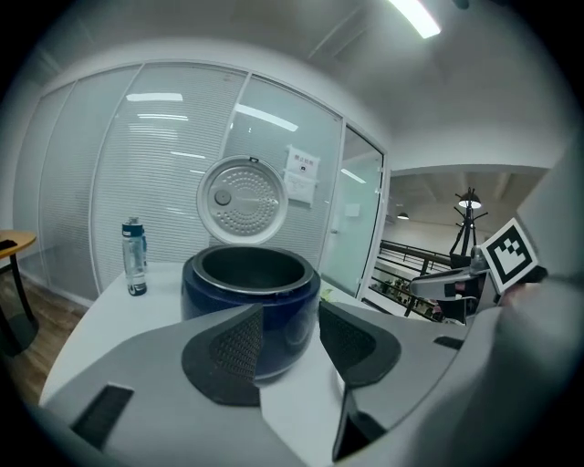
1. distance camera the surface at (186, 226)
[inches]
Approximately 34.1 inches
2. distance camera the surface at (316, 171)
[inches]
Approximately 48.3 inches
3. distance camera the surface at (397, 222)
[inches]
Approximately 173.3 inches
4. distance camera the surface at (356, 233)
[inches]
Approximately 80.9 inches
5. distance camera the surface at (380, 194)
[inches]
Approximately 69.2 inches
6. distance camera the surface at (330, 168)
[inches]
Approximately 51.2 inches
